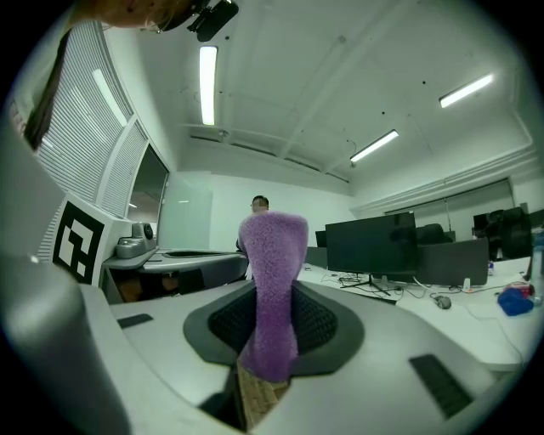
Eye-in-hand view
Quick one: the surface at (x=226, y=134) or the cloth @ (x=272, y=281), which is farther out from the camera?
The surface at (x=226, y=134)
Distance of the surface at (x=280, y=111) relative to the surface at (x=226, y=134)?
118.2 centimetres
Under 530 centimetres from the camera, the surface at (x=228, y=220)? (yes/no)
Yes
